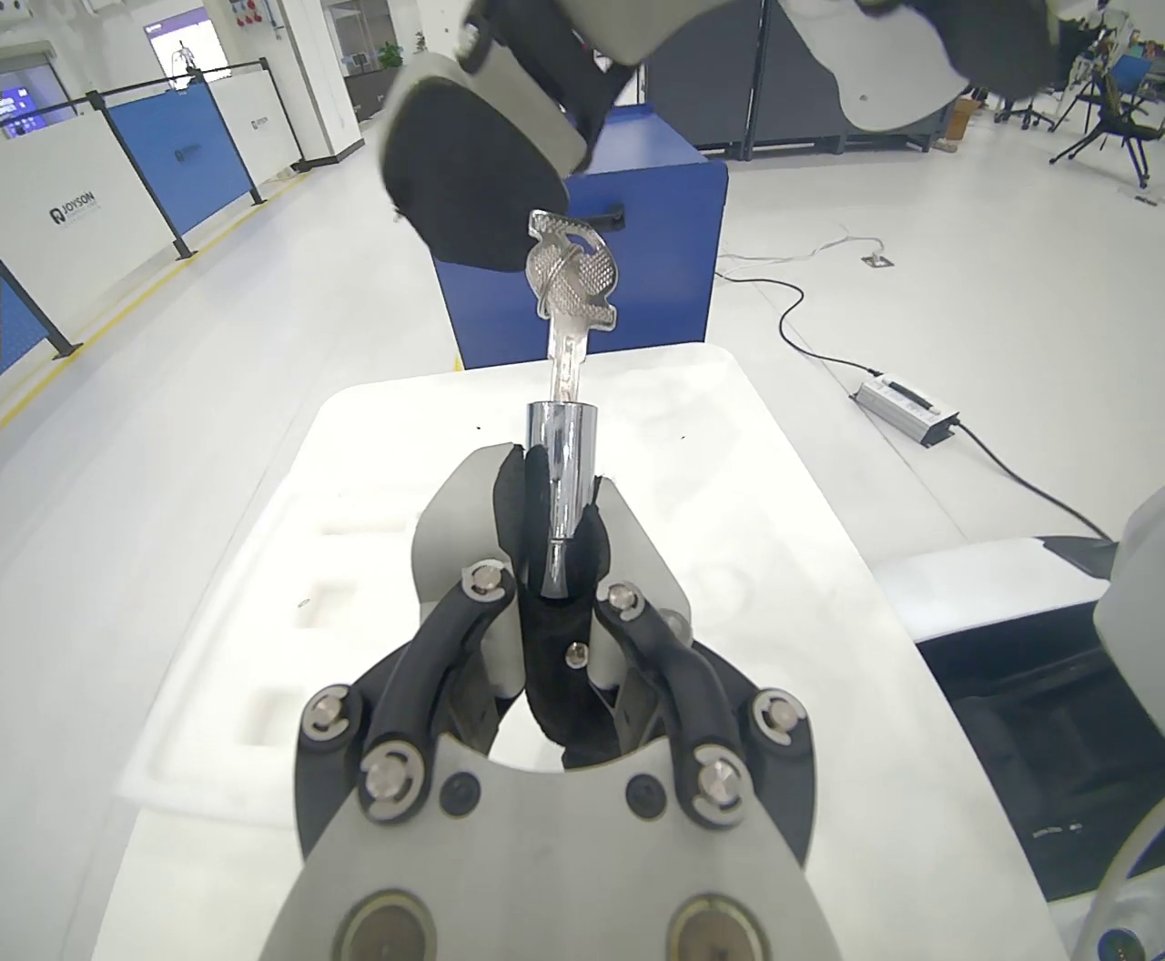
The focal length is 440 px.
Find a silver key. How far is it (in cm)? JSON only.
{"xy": [572, 282], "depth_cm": 12.2}
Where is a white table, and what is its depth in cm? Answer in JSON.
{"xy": [774, 510], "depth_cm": 42.4}
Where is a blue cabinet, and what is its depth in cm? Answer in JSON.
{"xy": [656, 237], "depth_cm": 59.0}
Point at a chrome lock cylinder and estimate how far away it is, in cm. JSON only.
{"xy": [562, 453], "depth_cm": 11.3}
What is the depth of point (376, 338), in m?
2.025
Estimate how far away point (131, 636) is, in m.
1.104
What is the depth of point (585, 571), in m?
0.111
